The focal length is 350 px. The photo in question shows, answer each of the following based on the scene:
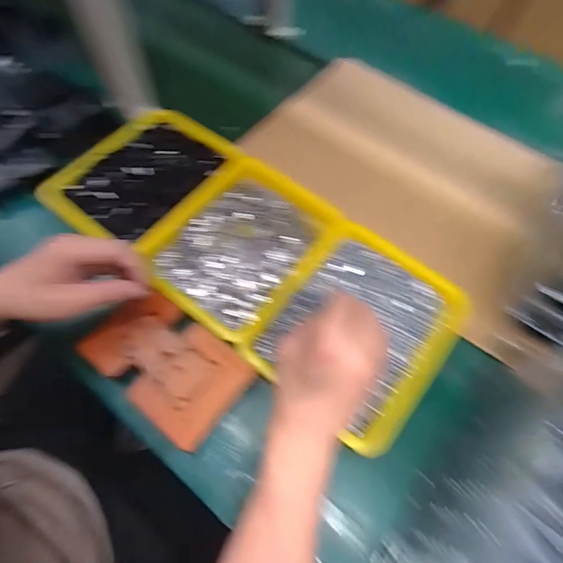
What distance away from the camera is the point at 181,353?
0.371m

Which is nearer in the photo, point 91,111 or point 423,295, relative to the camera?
point 423,295

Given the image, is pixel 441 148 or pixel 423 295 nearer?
pixel 423 295

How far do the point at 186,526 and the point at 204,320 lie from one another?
0.285m

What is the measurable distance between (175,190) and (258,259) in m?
0.151

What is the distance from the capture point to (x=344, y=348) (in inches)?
11.20

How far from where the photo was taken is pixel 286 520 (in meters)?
0.281

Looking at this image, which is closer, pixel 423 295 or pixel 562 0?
pixel 423 295

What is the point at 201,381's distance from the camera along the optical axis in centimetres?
35.8

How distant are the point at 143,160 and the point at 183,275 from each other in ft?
0.628

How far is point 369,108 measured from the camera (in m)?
0.623

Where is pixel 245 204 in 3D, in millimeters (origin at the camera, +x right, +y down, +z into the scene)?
(-49, -104, 472)

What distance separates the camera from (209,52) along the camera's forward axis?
2.757 ft

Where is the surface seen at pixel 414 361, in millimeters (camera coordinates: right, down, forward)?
(141, 85, 371)

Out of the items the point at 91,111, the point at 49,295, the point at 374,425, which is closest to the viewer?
the point at 49,295

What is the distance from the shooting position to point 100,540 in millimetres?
401

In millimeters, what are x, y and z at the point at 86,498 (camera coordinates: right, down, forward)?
(-238, 265, 426)

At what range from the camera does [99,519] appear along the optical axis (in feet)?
1.378

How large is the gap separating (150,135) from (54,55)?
0.350 m

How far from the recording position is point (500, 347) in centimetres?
39.2

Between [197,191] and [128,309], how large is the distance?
0.575 ft

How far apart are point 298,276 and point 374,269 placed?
9.2cm

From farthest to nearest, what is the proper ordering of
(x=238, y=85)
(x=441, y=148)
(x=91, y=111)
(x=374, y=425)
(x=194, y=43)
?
(x=238, y=85), (x=194, y=43), (x=441, y=148), (x=91, y=111), (x=374, y=425)
